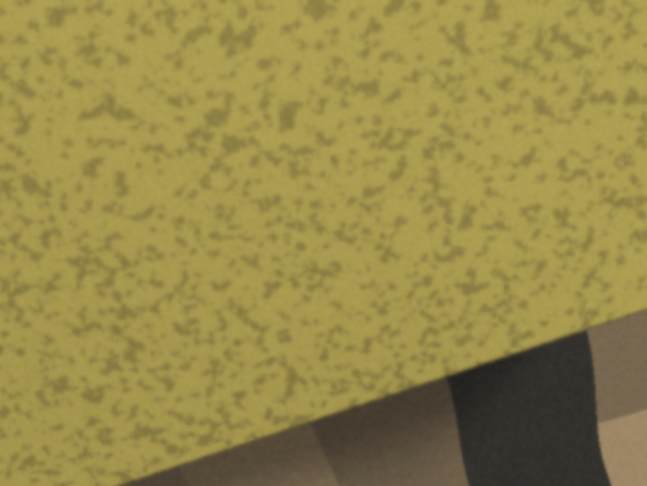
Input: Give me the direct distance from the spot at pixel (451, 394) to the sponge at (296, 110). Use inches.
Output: The 3D distance between the spot at pixel (451, 394) and the sponge at (296, 110) comes to 3.3 inches.
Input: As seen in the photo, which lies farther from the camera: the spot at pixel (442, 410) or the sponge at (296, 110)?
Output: Comparing how far the spot at pixel (442, 410) and the sponge at (296, 110) are from the camera, the farther is the spot at pixel (442, 410).
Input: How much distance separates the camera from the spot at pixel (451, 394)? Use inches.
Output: The distance from the camera to the spot at pixel (451, 394) is 7.2 inches.
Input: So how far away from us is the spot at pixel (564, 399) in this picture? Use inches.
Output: The spot at pixel (564, 399) is at a depth of 7.3 inches.
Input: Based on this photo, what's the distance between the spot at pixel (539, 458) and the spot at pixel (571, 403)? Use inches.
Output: From the spot at pixel (539, 458) to the spot at pixel (571, 403) it is 0.5 inches.
